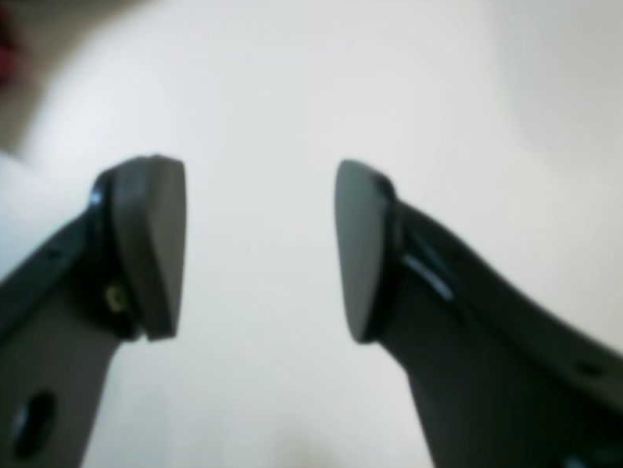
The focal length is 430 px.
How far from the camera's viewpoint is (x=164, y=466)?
0.171m

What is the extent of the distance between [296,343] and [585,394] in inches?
6.00

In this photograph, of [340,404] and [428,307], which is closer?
[428,307]

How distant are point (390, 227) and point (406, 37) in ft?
0.694

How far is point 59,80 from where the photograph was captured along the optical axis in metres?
0.195

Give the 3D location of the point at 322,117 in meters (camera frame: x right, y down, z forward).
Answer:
(0.005, -0.062, 0.229)

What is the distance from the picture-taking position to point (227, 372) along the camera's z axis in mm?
186

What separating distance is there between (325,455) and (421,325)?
0.444 ft

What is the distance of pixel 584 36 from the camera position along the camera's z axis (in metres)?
0.297

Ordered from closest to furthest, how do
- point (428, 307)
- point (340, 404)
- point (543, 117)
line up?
point (428, 307) → point (340, 404) → point (543, 117)

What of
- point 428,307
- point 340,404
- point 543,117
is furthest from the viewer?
point 543,117

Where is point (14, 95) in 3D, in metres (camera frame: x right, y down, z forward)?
(-0.143, -0.067, 0.188)

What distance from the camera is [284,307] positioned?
19.9 centimetres

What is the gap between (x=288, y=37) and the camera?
23.5 centimetres

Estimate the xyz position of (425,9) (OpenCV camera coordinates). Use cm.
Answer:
(6.9, -13.7, 26.7)

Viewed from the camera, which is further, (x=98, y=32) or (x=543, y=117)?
(x=543, y=117)

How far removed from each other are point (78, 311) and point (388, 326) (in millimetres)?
62

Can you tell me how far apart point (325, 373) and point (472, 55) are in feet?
0.671

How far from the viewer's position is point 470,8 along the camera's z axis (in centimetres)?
27.7

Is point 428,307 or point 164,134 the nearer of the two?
point 428,307

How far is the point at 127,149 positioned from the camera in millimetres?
196

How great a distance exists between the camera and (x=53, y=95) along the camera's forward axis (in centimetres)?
19.3
